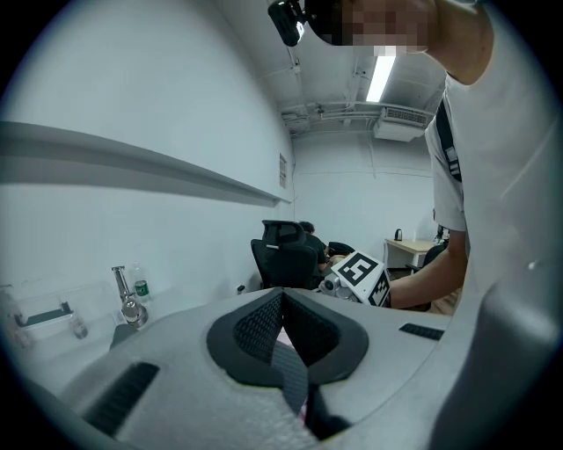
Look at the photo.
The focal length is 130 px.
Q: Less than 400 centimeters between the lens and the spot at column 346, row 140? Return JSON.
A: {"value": true}
